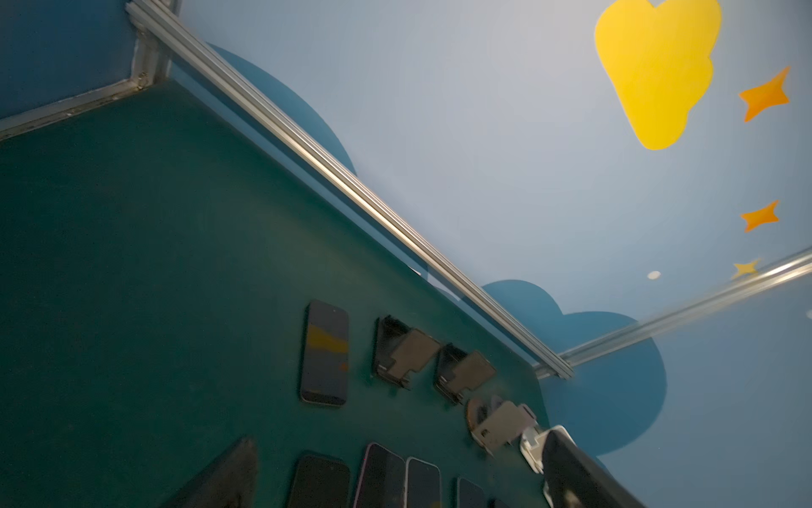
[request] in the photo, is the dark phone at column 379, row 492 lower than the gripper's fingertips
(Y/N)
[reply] Y.
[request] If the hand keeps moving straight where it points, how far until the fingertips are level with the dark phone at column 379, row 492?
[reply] 14.2 cm from the fingertips.
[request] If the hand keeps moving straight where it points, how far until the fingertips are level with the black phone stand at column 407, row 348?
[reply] 28.3 cm from the fingertips.
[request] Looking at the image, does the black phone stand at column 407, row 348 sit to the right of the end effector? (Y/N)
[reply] Y.
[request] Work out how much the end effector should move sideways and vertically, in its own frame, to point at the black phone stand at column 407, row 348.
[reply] It's 1.0 cm right and 21.4 cm down.
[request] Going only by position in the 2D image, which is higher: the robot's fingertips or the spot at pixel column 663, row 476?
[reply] The robot's fingertips are higher in the 2D image.
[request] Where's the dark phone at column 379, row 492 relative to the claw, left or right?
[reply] Left!
